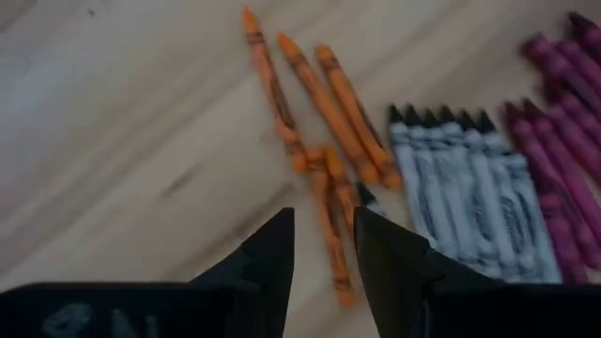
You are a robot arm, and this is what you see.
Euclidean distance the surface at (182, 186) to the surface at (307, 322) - 100 millimetres
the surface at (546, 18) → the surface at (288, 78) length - 141 millimetres
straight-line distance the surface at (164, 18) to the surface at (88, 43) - 46 millimetres
